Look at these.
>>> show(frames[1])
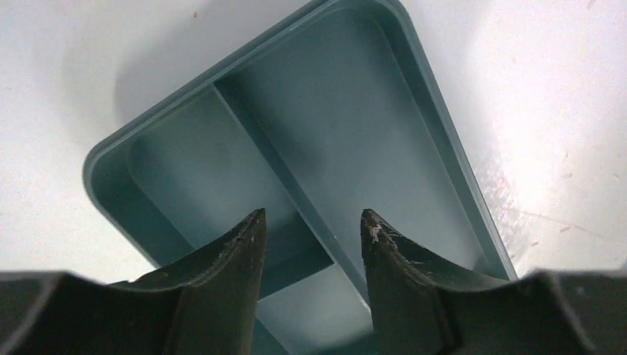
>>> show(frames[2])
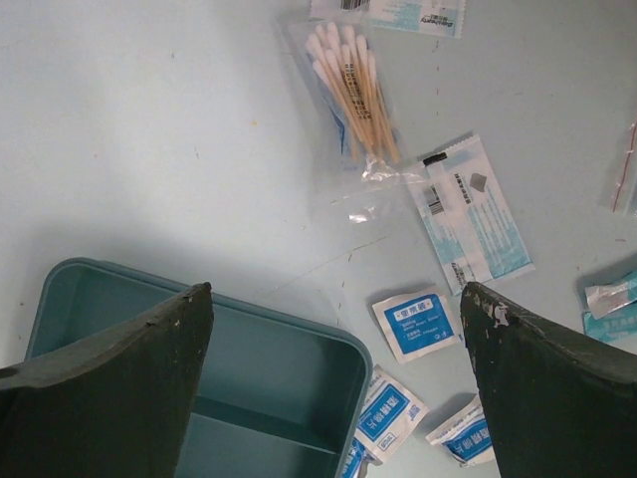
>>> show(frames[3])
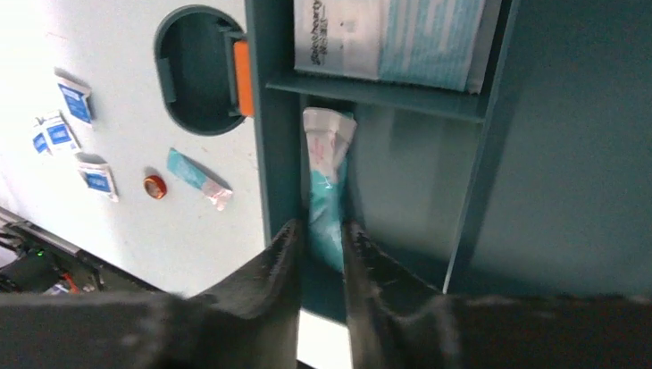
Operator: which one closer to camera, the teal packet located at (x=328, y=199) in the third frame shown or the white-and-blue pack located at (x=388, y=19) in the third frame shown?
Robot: white-and-blue pack
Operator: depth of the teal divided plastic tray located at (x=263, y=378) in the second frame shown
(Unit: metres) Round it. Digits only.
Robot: 0.30
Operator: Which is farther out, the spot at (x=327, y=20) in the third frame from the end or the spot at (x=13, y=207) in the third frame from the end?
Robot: spot at (x=13, y=207) in the third frame from the end
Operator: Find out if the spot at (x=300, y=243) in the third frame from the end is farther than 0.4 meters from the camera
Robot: No
